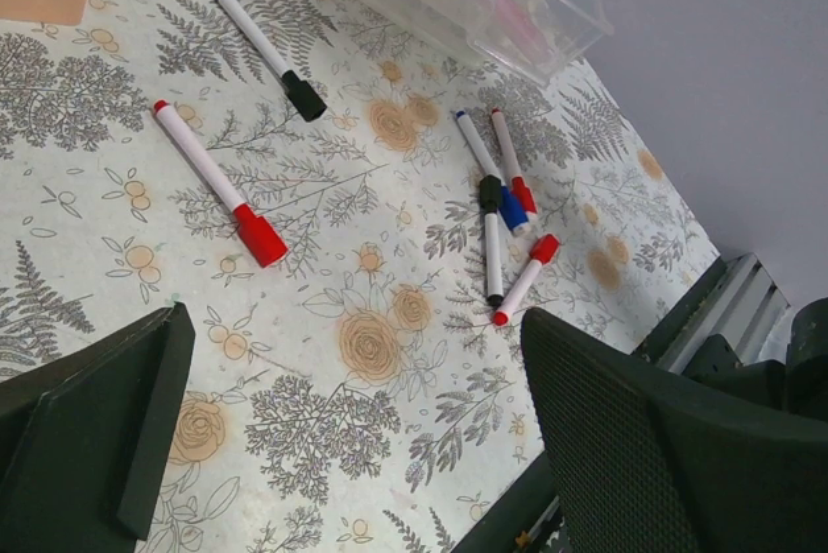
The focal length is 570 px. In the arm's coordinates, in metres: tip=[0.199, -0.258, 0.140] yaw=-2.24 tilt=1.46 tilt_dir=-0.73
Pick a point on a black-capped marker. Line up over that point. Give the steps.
Black-capped marker: pixel (268, 52)
Going straight down, the gripper lands at: (193, 426)
Gap right in the picture ≈ 0.005 m
Gap up in the picture ≈ 0.234 m
Picture right, in the arm's axes = (cos(yaw), sin(yaw)) = (cos(-2.24), sin(-2.24)) = (-0.620, -0.784)
Picture up, in the arm's axes = (-sin(yaw), cos(yaw)) = (0.784, -0.620)
Move = gap right * picture right + gap up * picture up = 0.005 * (-0.620, -0.784) + 0.234 * (0.784, -0.620) = (0.180, -0.149) m
Target = tip + move = (0.199, -0.258) + (0.180, -0.149) = (0.379, -0.407) m
Length of the move = sqrt(0.180^2 + (-0.149)^2) = 0.234 m
Lined up before moving (within 0.02 m)? 0.234 >= 0.02, so no
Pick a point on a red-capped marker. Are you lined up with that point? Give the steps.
Red-capped marker: pixel (216, 178)
Going straight down, the gripper lands at: (193, 426)
Gap right in the picture ≈ -0.011 m, after correcting for the viewing angle (in raw pixels, the point is right of the landing spot)
Gap up in the picture ≈ 0.122 m
Picture right, in the arm's axes = (cos(yaw), sin(yaw)) = (cos(-2.24), sin(-2.24)) = (-0.620, -0.784)
Picture up, in the arm's axes = (-sin(yaw), cos(yaw)) = (0.784, -0.620)
Move = gap right * picture right + gap up * picture up = -0.011 * (-0.620, -0.784) + 0.122 * (0.784, -0.620) = (0.102, -0.067) m
Target = tip + move = (0.199, -0.258) + (0.102, -0.067) = (0.301, -0.325) m
Length of the move = sqrt(0.102^2 + (-0.067)^2) = 0.122 m
Lined up (within 0.02 m)? 0.122 >= 0.02, so no
